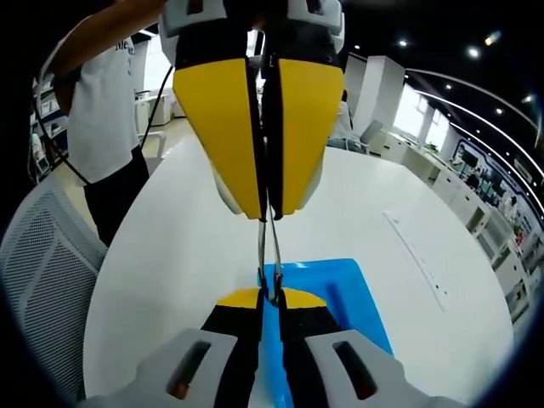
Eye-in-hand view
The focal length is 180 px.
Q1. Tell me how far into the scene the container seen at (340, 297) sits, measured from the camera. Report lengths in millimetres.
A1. 203

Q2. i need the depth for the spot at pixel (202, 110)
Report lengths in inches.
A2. 1.5

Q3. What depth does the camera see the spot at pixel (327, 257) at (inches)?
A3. 10.5

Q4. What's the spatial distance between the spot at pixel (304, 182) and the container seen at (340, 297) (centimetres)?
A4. 21.3

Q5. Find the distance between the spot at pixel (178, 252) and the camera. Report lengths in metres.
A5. 0.226

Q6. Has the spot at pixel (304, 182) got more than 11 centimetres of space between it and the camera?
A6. No

